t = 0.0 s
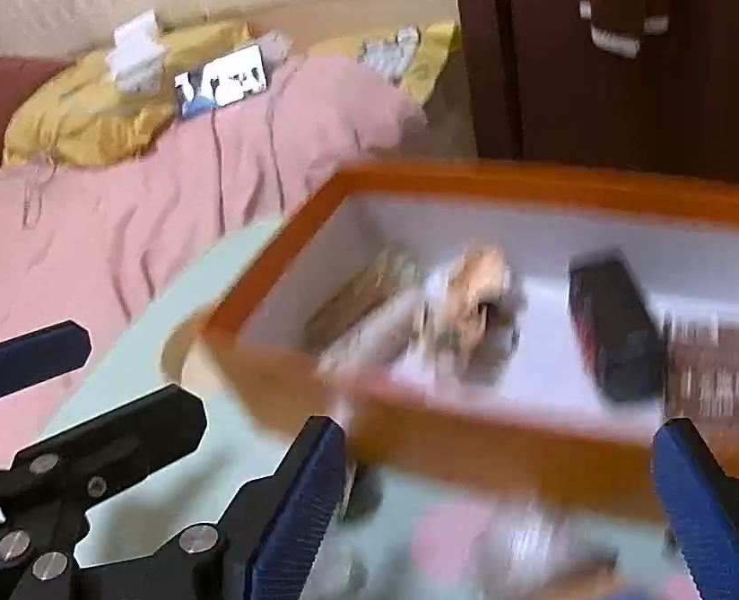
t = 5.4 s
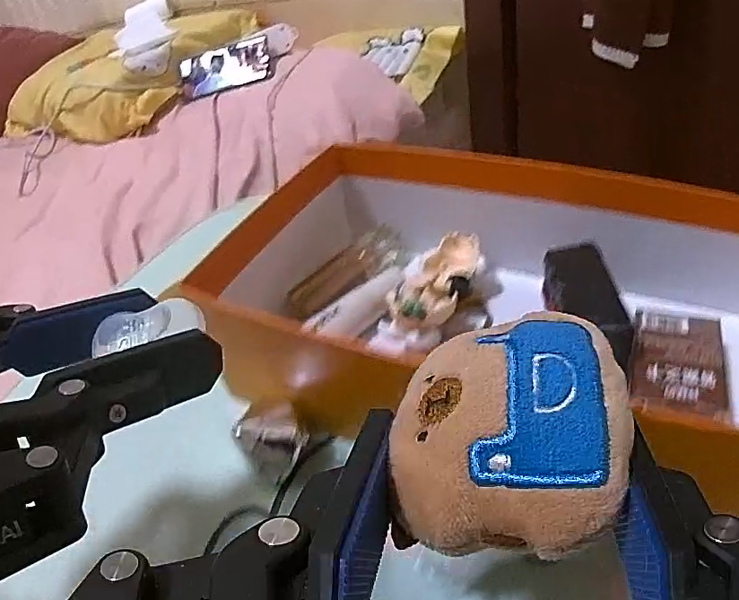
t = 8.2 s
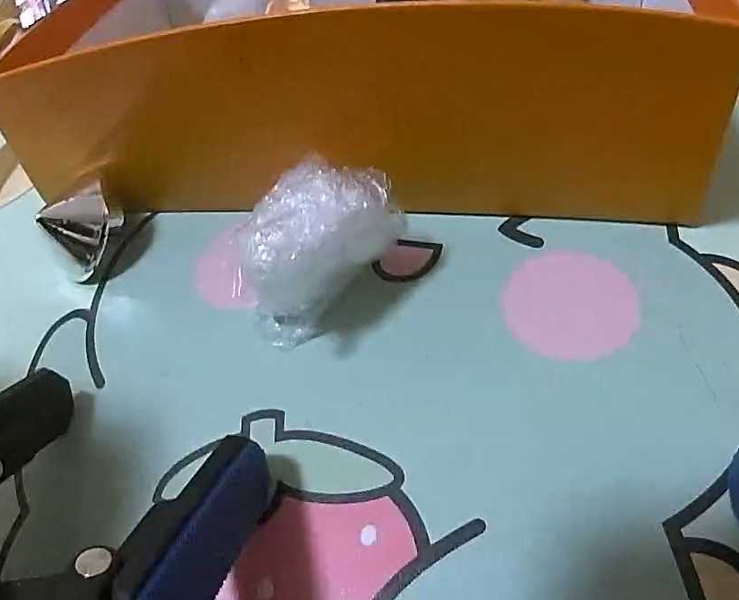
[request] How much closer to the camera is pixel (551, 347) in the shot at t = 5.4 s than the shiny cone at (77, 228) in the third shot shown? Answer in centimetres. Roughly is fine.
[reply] 6 centimetres.
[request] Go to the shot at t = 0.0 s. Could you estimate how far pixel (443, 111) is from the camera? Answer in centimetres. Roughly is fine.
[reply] 75 centimetres.
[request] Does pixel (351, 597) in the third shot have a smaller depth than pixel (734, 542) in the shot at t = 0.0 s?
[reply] No.
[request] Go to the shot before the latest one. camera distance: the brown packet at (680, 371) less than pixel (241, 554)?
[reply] No.
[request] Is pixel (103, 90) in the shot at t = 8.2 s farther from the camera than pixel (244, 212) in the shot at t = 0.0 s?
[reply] No.
